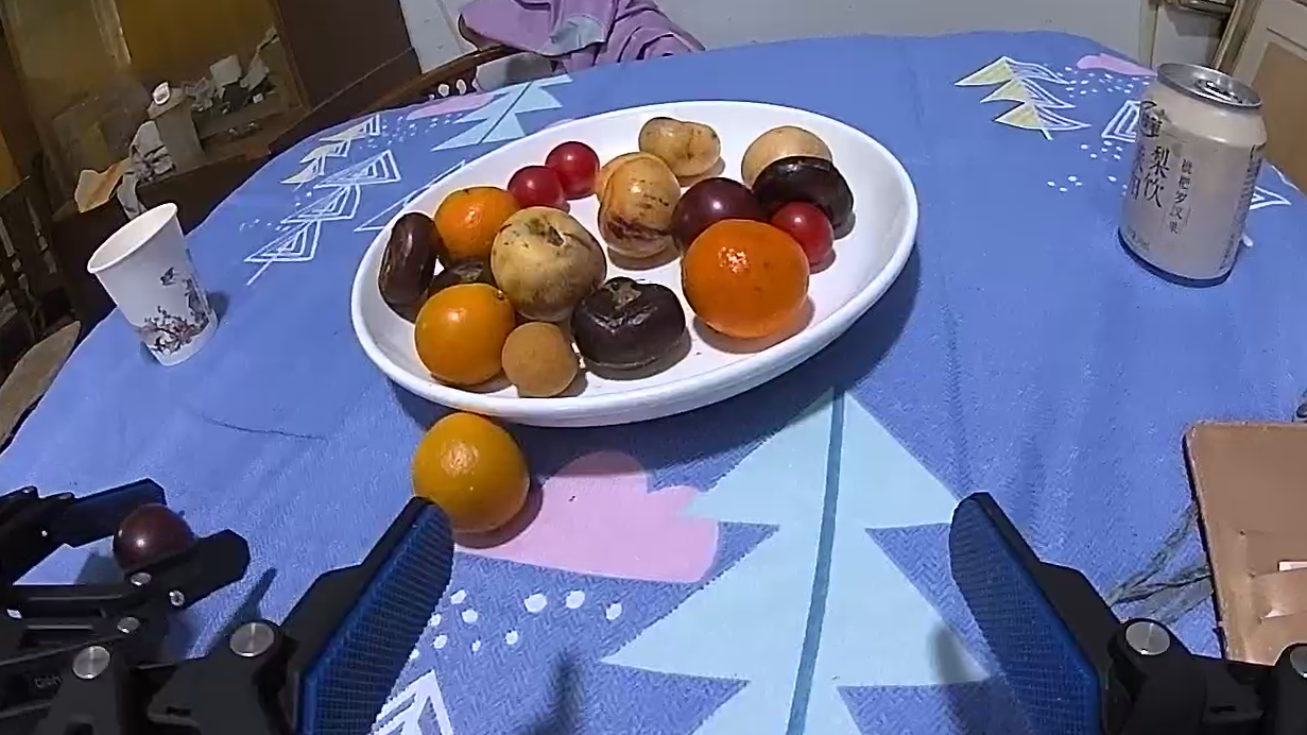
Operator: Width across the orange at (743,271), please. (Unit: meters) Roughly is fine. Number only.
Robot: 0.04
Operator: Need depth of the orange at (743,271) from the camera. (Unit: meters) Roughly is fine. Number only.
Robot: 0.22
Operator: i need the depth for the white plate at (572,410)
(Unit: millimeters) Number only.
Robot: 188
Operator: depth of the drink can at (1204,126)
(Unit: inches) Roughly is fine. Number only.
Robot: 8
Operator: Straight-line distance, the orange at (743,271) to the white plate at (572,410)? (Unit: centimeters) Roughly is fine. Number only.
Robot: 8
